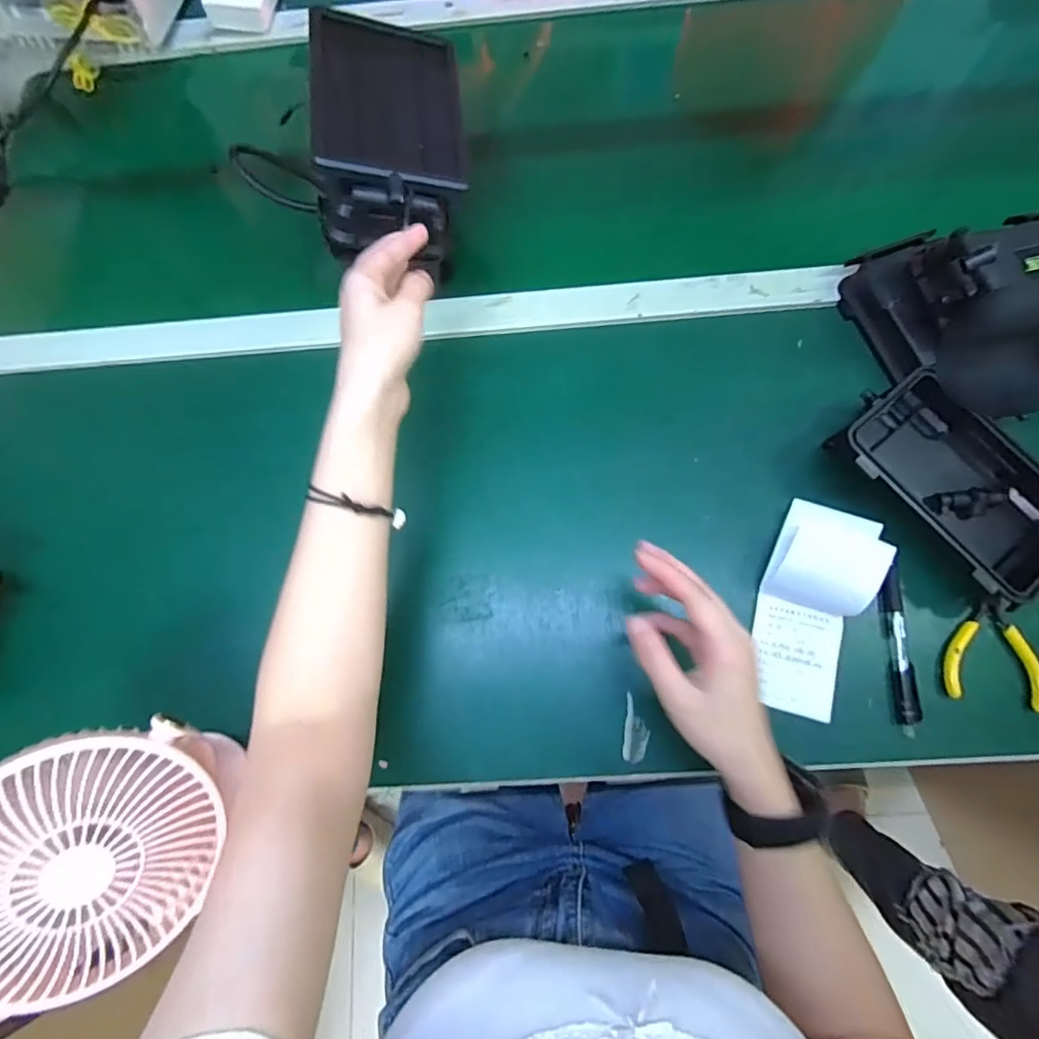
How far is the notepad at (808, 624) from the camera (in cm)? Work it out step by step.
Endpoints: (847, 512), (774, 709)
Real span ≈ 16.5 cm
Span in pixels = √((847 - 774)² + (709 - 512)²) = 210 px
Focal length ≈ 550 px
Distance from the camera = focal length × real span / span in pixels = 550 × 16.5 / 210 = 43.2 cm
